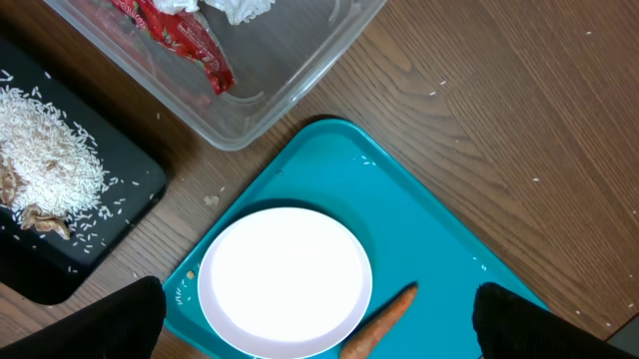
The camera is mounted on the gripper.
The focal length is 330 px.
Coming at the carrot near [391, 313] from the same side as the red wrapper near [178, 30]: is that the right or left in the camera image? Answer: left
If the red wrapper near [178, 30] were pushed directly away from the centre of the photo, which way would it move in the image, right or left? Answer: left
